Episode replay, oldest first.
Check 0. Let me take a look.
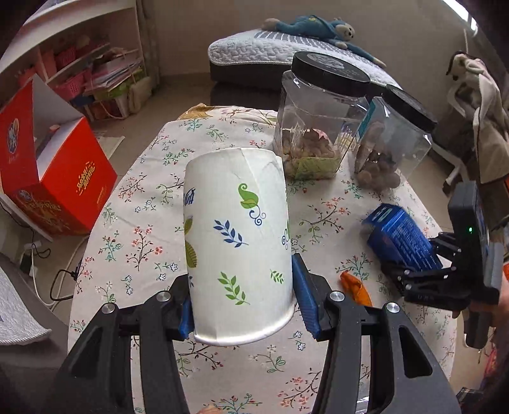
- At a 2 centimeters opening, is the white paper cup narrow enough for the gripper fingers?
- Nope
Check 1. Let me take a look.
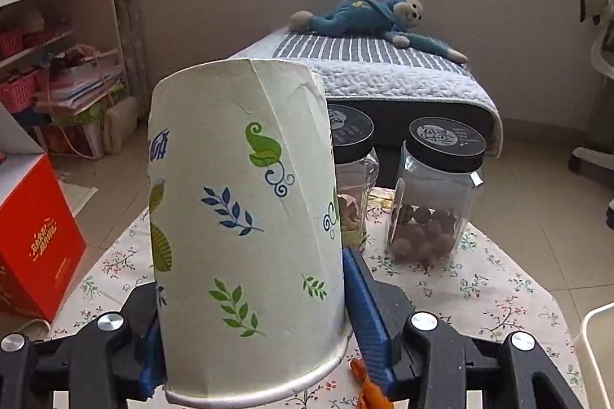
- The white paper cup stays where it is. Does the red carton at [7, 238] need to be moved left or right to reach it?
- Right
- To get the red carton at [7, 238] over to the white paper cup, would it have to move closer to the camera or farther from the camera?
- Closer
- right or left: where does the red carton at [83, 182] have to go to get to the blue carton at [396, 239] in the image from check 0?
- Right
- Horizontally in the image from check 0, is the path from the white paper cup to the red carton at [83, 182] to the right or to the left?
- Left
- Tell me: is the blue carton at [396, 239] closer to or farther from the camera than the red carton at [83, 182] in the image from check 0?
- Closer
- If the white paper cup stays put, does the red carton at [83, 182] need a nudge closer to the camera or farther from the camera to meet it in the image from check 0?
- Closer
